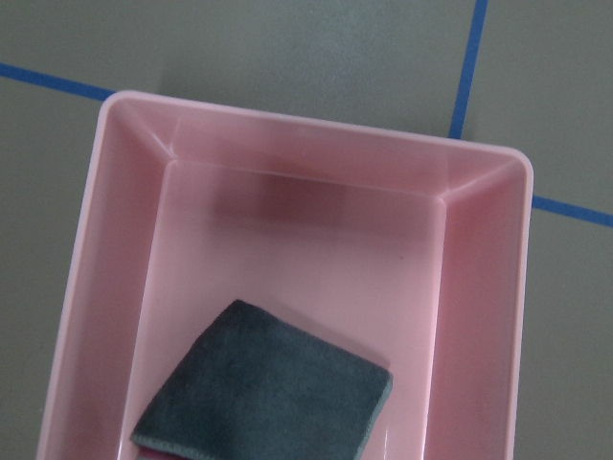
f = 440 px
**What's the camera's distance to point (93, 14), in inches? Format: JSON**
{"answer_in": 13.8}

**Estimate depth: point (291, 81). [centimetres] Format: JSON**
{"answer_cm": 35.6}

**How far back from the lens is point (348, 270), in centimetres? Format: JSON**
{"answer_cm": 34.1}

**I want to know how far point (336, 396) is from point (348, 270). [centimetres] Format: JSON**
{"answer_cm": 9.2}

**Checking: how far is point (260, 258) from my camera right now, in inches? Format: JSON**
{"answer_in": 13.3}

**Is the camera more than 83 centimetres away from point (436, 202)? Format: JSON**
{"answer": false}

